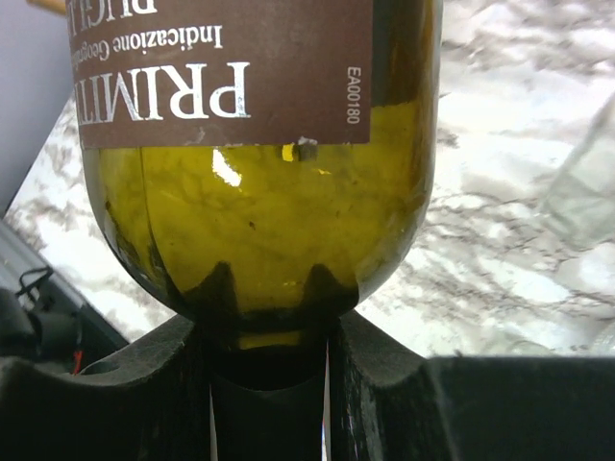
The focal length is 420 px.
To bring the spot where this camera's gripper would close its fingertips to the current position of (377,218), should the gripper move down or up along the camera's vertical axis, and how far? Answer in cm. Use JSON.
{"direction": "up", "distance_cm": 2.2}

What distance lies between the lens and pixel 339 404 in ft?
0.29

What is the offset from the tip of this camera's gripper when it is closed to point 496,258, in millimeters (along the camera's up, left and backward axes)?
(-6, -181, -231)

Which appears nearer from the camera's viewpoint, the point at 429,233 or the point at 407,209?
the point at 407,209

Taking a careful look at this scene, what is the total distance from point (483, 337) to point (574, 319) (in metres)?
0.07

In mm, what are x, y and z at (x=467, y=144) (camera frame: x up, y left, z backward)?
(83, -154, -407)

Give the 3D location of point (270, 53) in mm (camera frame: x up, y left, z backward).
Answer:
(24, 5, -57)

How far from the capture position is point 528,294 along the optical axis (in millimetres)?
366

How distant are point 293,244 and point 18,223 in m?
0.70

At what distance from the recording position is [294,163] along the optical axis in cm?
6.1

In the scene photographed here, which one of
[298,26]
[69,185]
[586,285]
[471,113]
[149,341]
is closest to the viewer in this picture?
[298,26]

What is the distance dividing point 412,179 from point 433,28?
0.03 metres

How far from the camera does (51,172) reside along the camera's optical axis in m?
0.61

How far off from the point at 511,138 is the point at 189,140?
0.40 meters

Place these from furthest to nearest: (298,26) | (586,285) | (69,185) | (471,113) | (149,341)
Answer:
(69,185), (471,113), (586,285), (149,341), (298,26)

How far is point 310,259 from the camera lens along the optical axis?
69mm

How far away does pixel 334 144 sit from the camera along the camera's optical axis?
6.2 cm

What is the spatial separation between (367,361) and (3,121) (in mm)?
735

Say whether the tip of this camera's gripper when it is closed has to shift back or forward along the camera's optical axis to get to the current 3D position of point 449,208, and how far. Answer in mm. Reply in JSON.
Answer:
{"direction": "forward", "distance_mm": 253}

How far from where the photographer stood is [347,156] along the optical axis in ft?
0.21

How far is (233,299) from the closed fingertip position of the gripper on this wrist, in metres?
0.08

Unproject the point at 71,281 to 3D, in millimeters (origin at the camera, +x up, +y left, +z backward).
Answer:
(-70, 324, -556)

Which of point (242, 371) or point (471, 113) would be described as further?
point (471, 113)

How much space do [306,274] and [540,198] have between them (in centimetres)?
37.0

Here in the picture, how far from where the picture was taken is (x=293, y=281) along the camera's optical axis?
0.230ft

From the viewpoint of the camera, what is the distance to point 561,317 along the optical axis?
355 mm
